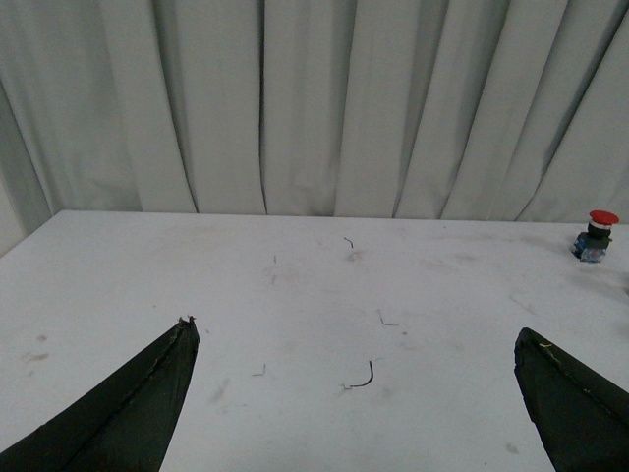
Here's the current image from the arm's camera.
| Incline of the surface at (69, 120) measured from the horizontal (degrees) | 84 |
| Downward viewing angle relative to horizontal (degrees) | 30 |
